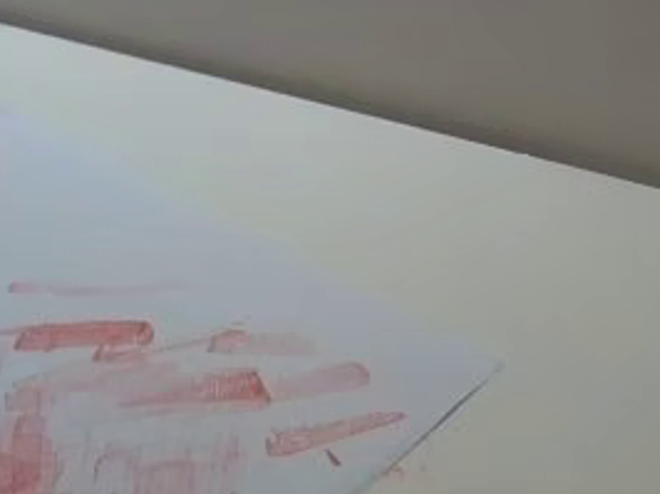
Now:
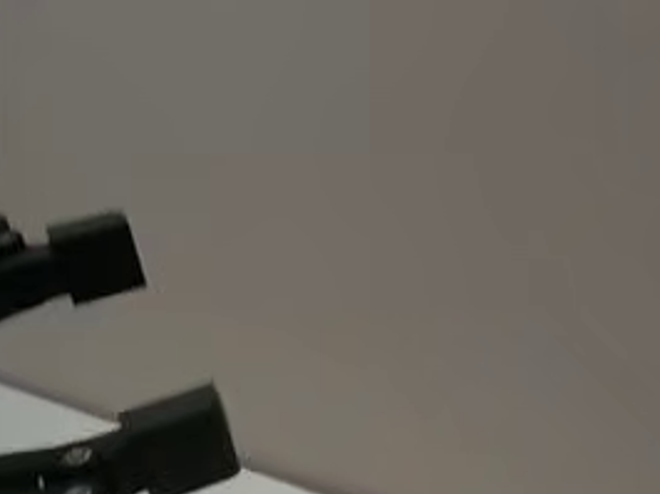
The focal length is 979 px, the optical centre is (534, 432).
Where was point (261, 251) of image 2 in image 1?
out of view
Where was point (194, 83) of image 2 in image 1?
out of view
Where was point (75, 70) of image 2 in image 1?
out of view
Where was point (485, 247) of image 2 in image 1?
out of view
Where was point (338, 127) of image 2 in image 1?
out of view
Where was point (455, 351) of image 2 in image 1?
out of view
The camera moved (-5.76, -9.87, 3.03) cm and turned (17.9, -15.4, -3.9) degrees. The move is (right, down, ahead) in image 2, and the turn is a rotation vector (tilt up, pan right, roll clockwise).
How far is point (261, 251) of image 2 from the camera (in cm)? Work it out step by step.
Same point in image 1: out of view, so can't triangulate
Estimated depth ≈ 51.6 cm
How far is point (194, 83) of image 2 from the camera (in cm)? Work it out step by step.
Same point in image 1: out of view, so can't triangulate
Estimated depth ≈ 49.1 cm
